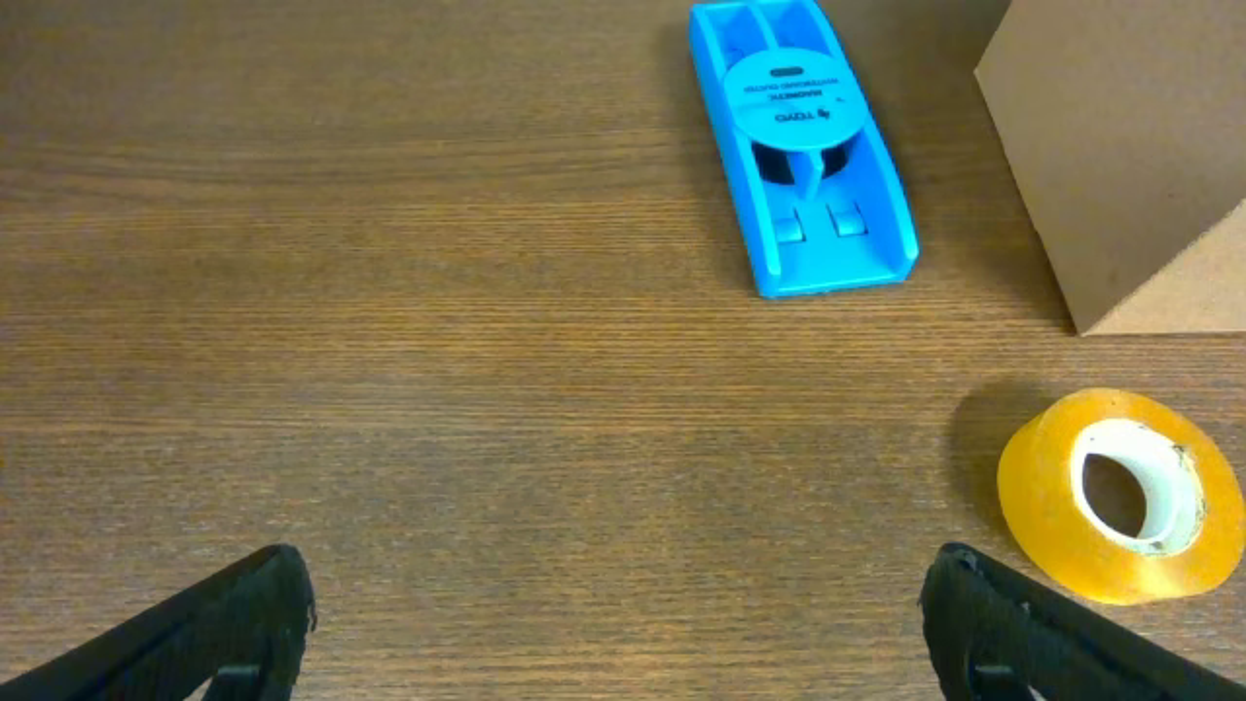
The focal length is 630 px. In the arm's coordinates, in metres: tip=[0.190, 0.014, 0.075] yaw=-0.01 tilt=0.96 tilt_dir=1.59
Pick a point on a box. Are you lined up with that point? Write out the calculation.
Box: at (1110, 74)
Going straight down, the gripper lands at: (633, 631)
Offset right in the picture ≈ 0.150 m
Offset up in the picture ≈ 0.154 m
Picture right, in the arm's axes = (cos(yaw), sin(yaw)) = (cos(-0.01), sin(-0.01)) = (1.000, -0.010)
Picture up, in the arm's axes = (-sin(yaw), cos(yaw)) = (0.010, 1.000)
Move = offset right × picture right + offset up × picture up = 0.150 × (1.000, -0.010) + 0.154 × (0.010, 1.000) = (0.152, 0.152) m
New position = tip + move = (0.190, 0.014) + (0.152, 0.152) = (0.342, 0.166) m
Length of the move = √(0.152² + 0.152²) = 0.215 m
Lined up (within 0.02 m)? 0.215 ≥ 0.02, so no
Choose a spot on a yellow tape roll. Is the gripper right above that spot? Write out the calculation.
Yellow tape roll: at (1171, 563)
Going straight down, the gripper lands at: (633, 631)
Offset right in the picture ≈ 0.137 m
Offset up in the picture ≈ 0.013 m
Picture right, in the arm's axes = (cos(yaw), sin(yaw)) = (cos(-0.01), sin(-0.01)) = (1.000, -0.010)
Picture up, in the arm's axes = (-sin(yaw), cos(yaw)) = (0.010, 1.000)
Move = offset right × picture right + offset up × picture up = 0.137 × (1.000, -0.010) + 0.013 × (0.010, 1.000) = (0.137, 0.012) m
New position = tip + move = (0.190, 0.014) + (0.137, 0.012) = (0.327, 0.026) m
Length of the move = √(0.137² + 0.012²) = 0.138 m
Lined up (within 0.02 m)? 0.138 ≥ 0.02, so no
